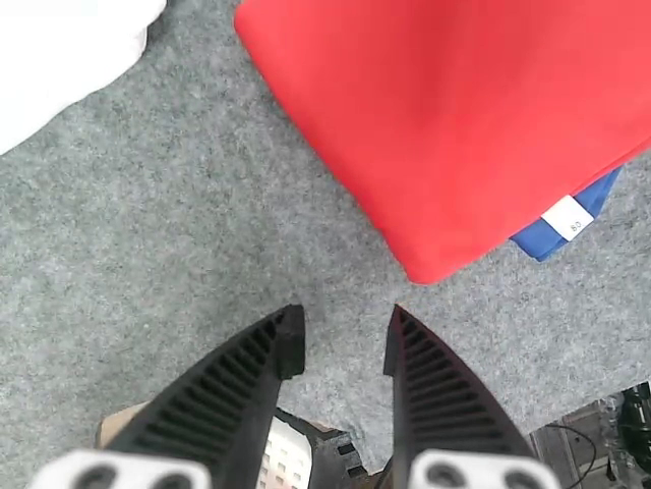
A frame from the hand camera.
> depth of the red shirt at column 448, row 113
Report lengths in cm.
19.1 cm
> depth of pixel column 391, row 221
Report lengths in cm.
20.6 cm
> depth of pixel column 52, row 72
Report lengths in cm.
21.0 cm
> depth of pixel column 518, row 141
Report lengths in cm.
19.1 cm
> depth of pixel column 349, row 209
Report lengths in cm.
23.3 cm
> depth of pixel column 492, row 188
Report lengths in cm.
19.8 cm
